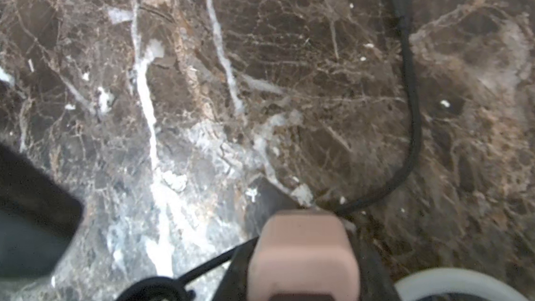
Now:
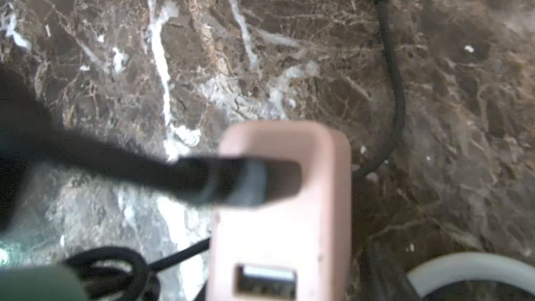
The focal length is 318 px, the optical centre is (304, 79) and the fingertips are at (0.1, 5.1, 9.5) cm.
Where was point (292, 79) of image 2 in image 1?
[275, 127]
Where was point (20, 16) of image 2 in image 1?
[1, 48]
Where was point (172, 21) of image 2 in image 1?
[157, 62]
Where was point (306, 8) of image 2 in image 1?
[291, 55]
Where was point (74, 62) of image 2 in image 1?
[59, 100]
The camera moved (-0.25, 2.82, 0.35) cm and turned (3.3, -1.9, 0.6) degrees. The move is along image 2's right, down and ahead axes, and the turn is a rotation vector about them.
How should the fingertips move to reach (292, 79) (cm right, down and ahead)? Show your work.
Match in image 1: (275, 127)
Lens distortion: small
With the camera's turn undone = (275, 127) rotated by (-3.3, 1.9, -0.6) degrees = (286, 146)
Shift in y = 146 − 79 = 67 px
Pixels from centre = 146 − 79 = 67 px
Depth = (focal length × move down − pixels from centre × move ahead) / shift = (318 × 2.82 − 67 × 0.35) / 67 = (896.76 − 23.45) / 67 = 873.31 / 67 = 13.0 cm
Right of the camera = (x − centre x) × depth / focal length = (292 − 304) × 13.0 / 318 = -0.5 cm
Down from the camera = (y − centre y) × depth / focal length = (79 − 79) × 13.0 / 318 = 0.0 cm
Offset = (right, down, depth) − fingertips = (-0.5, 0.0, 13.0) − (0.1, 5.1, 9.5) = (-0.6, -5.1, 3.5) cm
Between the fingers? no
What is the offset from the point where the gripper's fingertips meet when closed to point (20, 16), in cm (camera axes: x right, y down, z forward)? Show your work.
Match in image 1: (1, 48)
Lens distortion: small
With the camera's turn undone = (1, 48) rotated by (-3.3, 1.9, -0.6) degrees = (21, 70)
Shift in y = 70 − 16 = 54 px
Pixels from centre = 70 − 79 = -9 px
Depth = (focal length × move down − pixels from centre × move ahead) / shift = (318 × 2.82 − (-9) × 0.35) / 54 = (896.76 − (-3.15)) / 54 = 899.91 / 54 = 16.7 cm
Right of the camera ≈ -15.0 cm
Down from the camera ≈ -3.1 cm
Offset = (right, down, depth) − fingertips = (-15.0, -3.1, 16.7) − (0.1, 5.1, 9.5) = (-15.1, -8.2, 7.2) cm
Between the fingers? no
